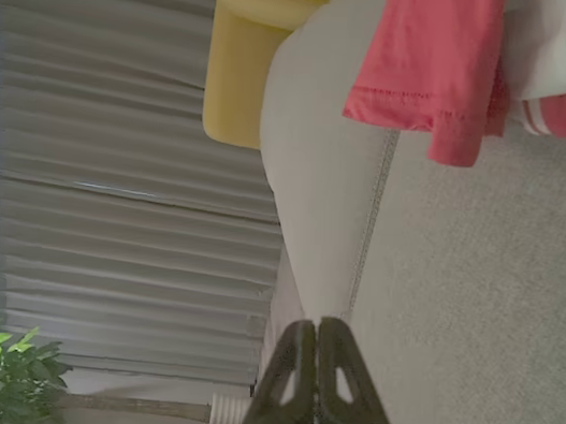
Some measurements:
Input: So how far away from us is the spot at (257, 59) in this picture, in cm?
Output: 279.2 centimeters.
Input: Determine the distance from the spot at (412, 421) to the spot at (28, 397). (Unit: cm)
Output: 365.3 centimeters.
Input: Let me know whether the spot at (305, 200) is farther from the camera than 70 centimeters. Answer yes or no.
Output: Yes.
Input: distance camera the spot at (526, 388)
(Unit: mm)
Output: 183 millimeters.
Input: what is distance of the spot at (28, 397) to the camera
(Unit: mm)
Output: 3311 millimeters.
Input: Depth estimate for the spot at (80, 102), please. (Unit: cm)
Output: 367.8 centimeters.
